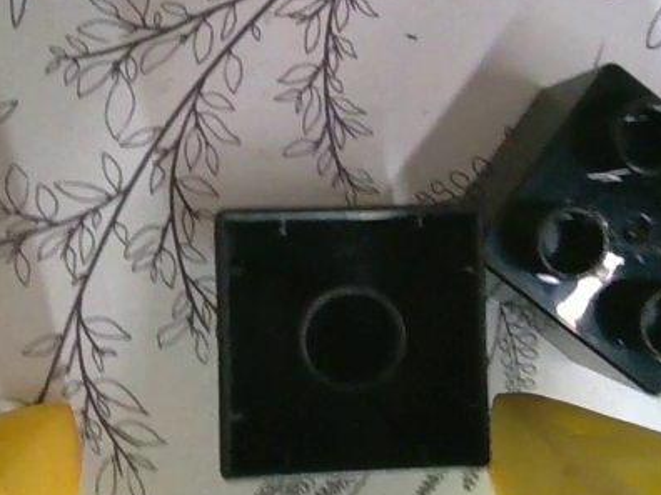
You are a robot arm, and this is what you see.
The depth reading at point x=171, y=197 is 0.096m.
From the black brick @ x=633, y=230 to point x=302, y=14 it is 0.055m.
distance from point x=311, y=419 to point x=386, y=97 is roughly 0.050m
